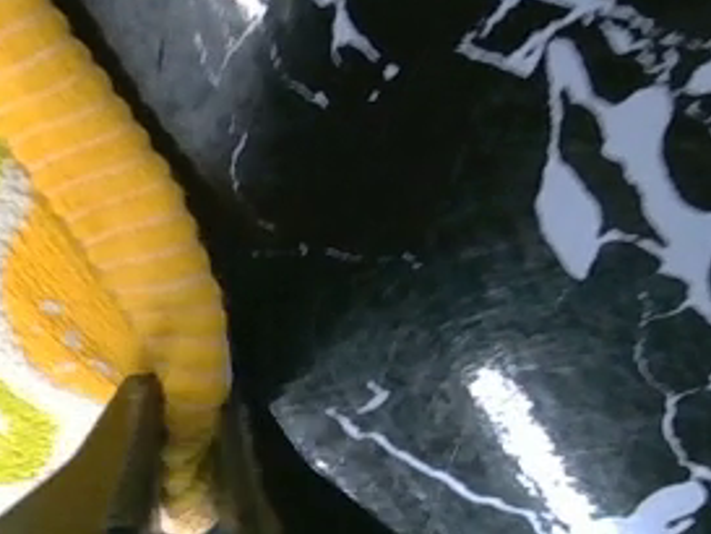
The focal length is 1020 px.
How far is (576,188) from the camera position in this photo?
0.389 feet

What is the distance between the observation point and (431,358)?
5.45 inches

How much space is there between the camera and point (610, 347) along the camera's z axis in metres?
0.132

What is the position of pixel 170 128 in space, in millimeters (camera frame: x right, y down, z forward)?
(-23, -17, 122)

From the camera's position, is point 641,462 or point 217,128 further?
point 641,462

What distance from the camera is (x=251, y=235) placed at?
13.0 centimetres

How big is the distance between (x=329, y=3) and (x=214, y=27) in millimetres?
13

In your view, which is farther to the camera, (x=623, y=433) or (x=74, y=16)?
(x=623, y=433)

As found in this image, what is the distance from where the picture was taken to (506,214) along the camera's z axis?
12.2cm

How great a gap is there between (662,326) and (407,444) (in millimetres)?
40

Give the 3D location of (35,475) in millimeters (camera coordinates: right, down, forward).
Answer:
(-52, 34, 159)

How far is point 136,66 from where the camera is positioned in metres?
0.117

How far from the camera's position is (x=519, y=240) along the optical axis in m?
0.124

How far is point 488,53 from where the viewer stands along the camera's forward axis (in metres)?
0.110

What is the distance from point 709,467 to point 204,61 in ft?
0.279

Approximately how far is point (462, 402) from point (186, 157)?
5.1 centimetres

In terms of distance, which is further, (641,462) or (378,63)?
(641,462)

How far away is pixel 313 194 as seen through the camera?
12.5cm

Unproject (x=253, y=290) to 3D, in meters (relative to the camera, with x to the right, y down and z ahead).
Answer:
(-0.014, 0.003, 0.136)

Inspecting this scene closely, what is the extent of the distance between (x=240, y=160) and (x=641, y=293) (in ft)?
0.164
